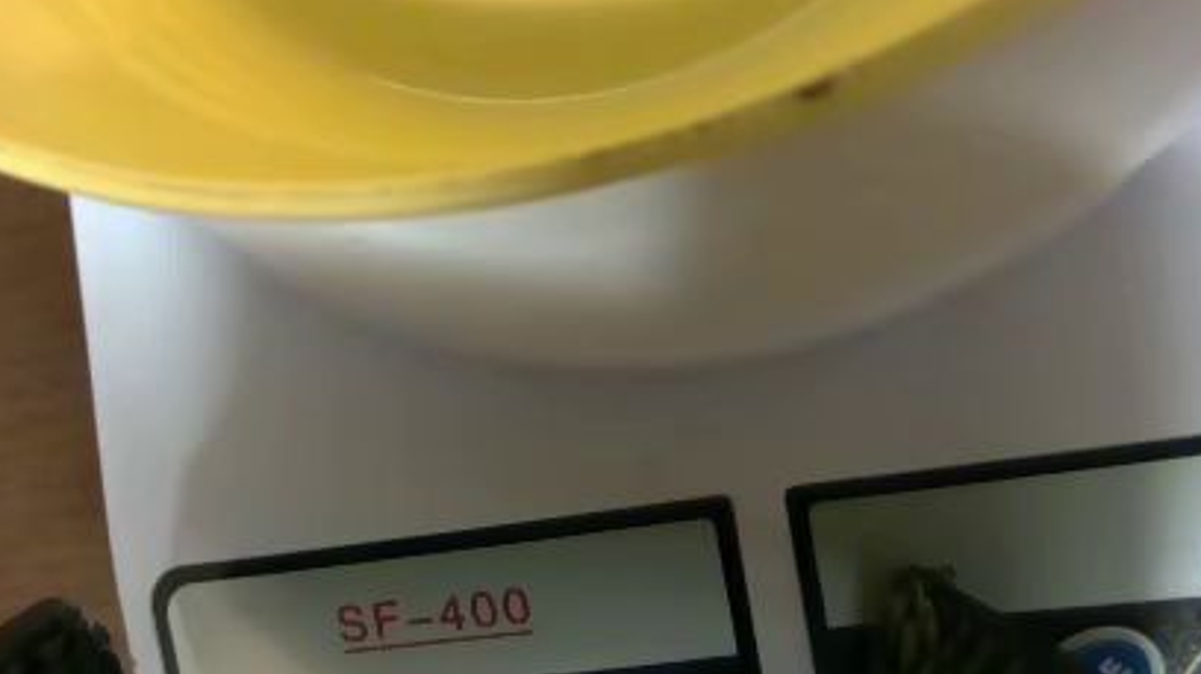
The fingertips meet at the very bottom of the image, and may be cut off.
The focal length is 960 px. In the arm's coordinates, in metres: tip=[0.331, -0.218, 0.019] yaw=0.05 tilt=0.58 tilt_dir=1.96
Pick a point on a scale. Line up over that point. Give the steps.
Scale: pixel (496, 590)
Going straight down, the gripper lands at: (502, 630)
Offset right in the picture ≈ -0.001 m
Offset up in the picture ≈ 0.005 m
Picture right, in the arm's axes = (cos(yaw), sin(yaw)) = (cos(0.05), sin(0.05)) = (0.999, 0.050)
Picture up, in the arm's axes = (-sin(yaw), cos(yaw)) = (-0.050, 0.999)
Move = offset right · picture right + offset up · picture up = -0.001 · (0.999, 0.050) + 0.005 · (-0.050, 0.999) = (-0.001, 0.005) m
Target = tip + move = (0.331, -0.218) + (-0.001, 0.005) = (0.330, -0.213) m
Distance to move = √((-0.001)² + 0.005²) = 0.005 m
Already lined up (within 0.02 m)? 0.005 < 0.02, so yes
